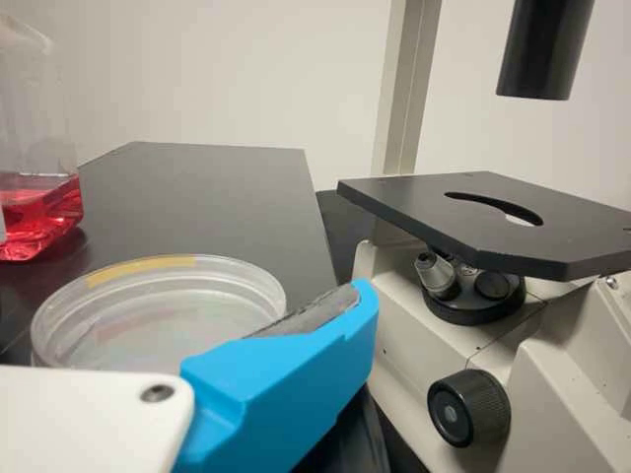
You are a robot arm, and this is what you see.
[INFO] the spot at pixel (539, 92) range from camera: 278 millimetres.
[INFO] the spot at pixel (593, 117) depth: 986 millimetres.
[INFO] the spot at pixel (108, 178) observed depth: 422 millimetres.
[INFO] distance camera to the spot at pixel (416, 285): 372 millimetres.
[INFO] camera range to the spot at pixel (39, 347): 148 millimetres.
